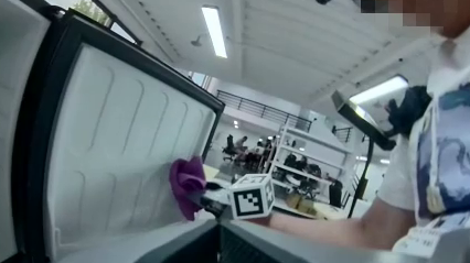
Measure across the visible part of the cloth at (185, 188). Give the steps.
Real span ≈ 7.7 cm
Edges: (172, 192), (207, 184)
Span in pixels = √((207 - 172)² + (192 - 184)²) = 36 px
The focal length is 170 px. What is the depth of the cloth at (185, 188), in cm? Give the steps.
Distance from the camera = focal length · real span / span in pixels = 170 · 7.7 / 36 = 36.4 cm
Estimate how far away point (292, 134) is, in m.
3.35
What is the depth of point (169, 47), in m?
3.44
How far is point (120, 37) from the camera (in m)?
0.20
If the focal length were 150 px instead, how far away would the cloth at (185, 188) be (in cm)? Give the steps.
Distance from the camera = focal length · real span / span in pixels = 150 · 7.7 / 36 = 32.1 cm
